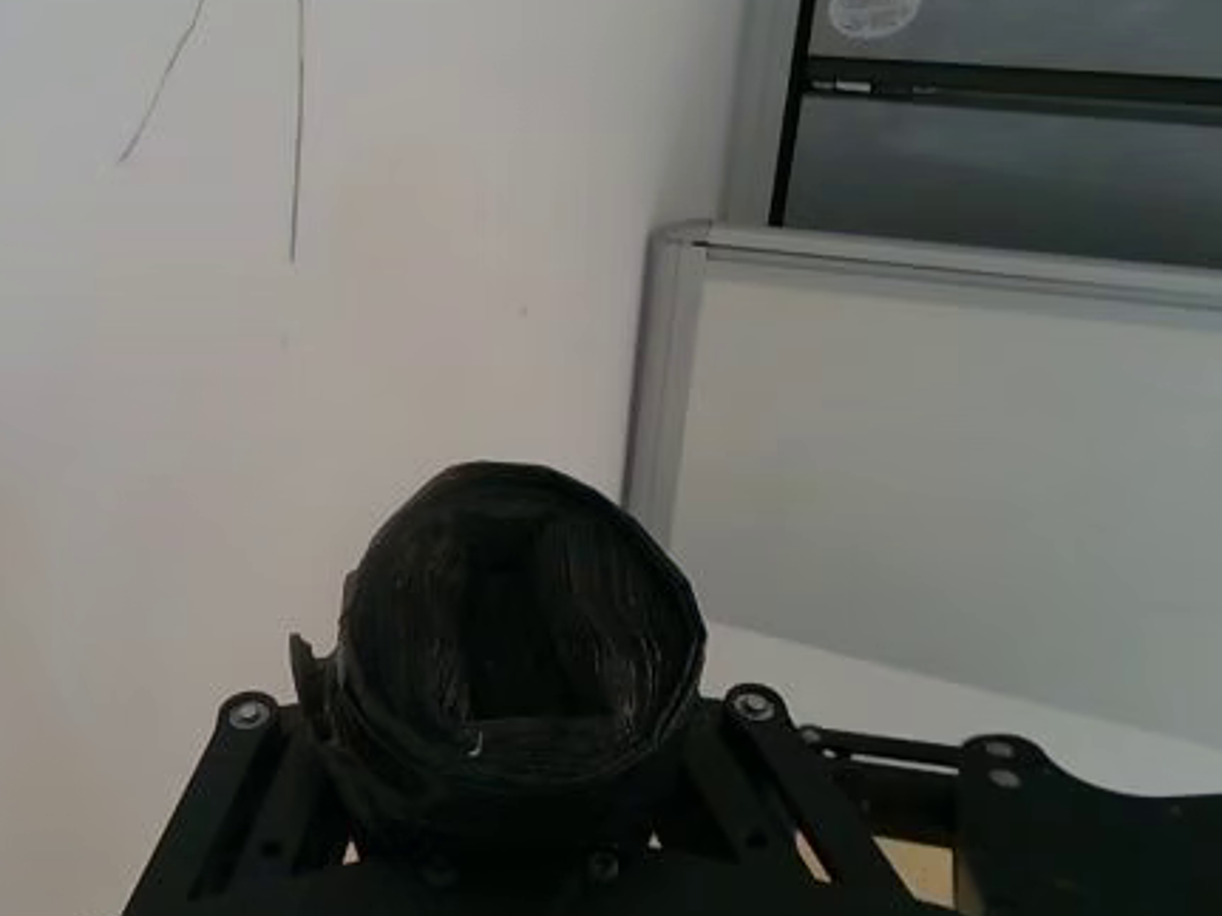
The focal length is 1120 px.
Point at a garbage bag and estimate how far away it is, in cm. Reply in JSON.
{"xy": [517, 645], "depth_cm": 14.5}
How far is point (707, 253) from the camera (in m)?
0.981
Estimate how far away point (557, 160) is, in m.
0.660
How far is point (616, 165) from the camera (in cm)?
83.1
